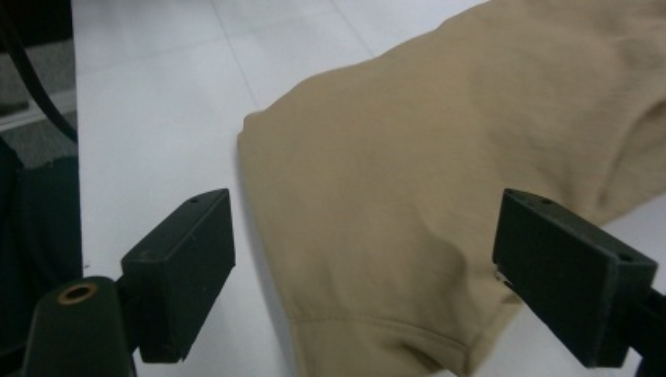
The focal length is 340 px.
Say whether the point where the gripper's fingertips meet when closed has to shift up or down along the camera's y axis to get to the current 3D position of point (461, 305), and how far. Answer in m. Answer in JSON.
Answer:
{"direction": "down", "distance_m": 0.040}

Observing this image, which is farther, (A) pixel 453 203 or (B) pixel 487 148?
(B) pixel 487 148

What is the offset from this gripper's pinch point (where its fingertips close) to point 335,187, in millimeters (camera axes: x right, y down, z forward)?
(-7, -9, 66)

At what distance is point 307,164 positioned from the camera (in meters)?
0.186

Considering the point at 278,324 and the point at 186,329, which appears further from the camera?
the point at 278,324

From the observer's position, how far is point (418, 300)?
14.6 centimetres

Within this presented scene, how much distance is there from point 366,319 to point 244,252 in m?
0.068

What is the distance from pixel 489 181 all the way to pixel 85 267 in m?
0.208

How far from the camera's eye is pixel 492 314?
13.8cm

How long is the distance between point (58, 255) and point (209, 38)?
19.9cm

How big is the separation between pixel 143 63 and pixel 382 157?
0.183 meters

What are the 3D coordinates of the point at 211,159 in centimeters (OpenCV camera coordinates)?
(-7.0, -1.7, 19.8)

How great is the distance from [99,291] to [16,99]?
1.464 meters

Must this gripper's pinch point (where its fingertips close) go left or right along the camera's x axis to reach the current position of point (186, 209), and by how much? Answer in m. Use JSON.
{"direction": "left", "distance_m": 0.046}

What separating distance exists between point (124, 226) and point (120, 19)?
0.606ft

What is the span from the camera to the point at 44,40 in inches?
40.14

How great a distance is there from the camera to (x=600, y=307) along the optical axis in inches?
2.51

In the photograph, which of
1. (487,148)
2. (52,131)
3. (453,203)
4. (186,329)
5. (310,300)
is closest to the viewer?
(186,329)

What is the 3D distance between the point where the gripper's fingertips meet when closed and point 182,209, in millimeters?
54

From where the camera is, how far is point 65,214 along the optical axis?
27.2 centimetres

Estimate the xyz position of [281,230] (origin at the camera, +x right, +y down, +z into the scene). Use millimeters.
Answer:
(-24, 20, 168)

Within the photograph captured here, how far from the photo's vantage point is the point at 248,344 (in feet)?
0.479

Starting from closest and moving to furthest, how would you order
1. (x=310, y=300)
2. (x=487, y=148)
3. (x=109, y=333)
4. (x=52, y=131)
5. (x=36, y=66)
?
(x=109, y=333) < (x=310, y=300) < (x=487, y=148) < (x=52, y=131) < (x=36, y=66)

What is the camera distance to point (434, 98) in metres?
0.213

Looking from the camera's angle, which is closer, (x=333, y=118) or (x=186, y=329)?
(x=186, y=329)

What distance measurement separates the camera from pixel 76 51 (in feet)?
0.805

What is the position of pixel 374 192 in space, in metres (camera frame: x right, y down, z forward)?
(0.022, 0.002, 0.176)
